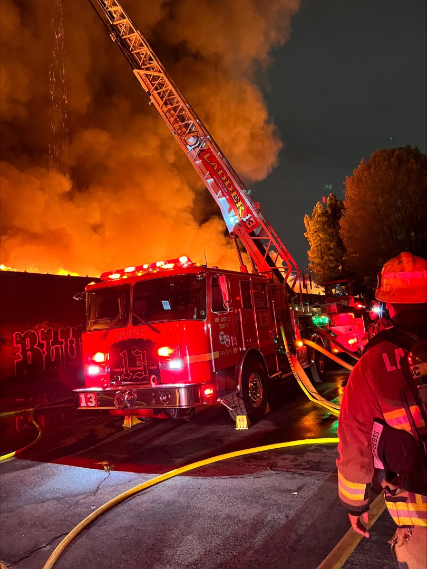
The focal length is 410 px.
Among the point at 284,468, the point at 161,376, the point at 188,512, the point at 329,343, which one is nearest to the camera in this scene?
the point at 188,512

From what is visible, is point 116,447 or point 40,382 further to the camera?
point 40,382

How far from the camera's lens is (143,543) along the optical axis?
322cm

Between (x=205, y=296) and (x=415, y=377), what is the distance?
4366mm

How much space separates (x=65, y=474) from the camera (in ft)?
16.3

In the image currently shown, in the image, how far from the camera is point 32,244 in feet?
52.2

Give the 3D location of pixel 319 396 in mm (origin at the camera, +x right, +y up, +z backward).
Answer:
(1794, -1887, -6992)

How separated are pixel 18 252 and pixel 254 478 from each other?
1373 centimetres

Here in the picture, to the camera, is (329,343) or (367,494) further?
(329,343)

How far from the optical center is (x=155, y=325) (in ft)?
18.5

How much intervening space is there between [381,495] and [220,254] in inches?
454

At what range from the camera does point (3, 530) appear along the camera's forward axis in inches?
146

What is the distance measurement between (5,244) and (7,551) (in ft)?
46.6

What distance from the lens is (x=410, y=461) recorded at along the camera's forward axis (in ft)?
4.72

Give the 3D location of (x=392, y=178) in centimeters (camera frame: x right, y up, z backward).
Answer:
(955, 565, -2209)

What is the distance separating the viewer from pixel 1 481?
4.96 m

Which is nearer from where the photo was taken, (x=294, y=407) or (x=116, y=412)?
(x=116, y=412)

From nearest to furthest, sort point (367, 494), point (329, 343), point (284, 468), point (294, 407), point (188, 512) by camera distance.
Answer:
point (367, 494), point (188, 512), point (284, 468), point (294, 407), point (329, 343)

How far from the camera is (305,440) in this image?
16.6 feet

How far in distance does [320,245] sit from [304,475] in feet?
83.6

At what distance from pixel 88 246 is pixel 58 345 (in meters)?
6.75

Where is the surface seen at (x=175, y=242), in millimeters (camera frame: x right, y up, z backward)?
(-1707, 1884, -18500)

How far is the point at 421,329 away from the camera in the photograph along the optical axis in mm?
1613
